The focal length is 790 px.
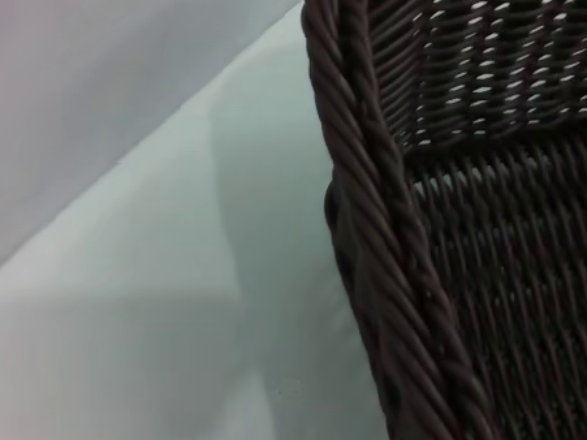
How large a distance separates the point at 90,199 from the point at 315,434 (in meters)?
0.14

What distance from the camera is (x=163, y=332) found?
1.051ft

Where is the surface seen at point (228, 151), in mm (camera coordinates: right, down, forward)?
(-29, -30, 351)

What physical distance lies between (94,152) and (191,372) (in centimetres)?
9.7

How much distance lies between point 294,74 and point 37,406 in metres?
0.18

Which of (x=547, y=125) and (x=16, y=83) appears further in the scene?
(x=547, y=125)

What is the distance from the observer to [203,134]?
0.35 metres

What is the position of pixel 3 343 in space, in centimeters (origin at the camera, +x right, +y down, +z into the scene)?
(-11.5, 4.9, 31.7)

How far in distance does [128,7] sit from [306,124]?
110 millimetres

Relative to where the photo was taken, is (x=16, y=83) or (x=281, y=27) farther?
(x=281, y=27)

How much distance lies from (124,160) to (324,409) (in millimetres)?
136

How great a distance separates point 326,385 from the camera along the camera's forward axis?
0.32 metres

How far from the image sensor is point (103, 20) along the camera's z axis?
0.27 meters

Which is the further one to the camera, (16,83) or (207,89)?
(207,89)

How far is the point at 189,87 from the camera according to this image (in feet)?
1.13

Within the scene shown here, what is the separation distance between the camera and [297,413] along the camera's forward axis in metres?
0.31

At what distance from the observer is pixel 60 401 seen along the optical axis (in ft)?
1.01

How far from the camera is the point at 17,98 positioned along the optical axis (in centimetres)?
26.1

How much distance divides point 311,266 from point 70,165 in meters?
0.11

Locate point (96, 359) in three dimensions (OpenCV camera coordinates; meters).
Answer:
(-0.078, 0.056, 0.315)

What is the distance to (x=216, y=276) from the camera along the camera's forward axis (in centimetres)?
33.0
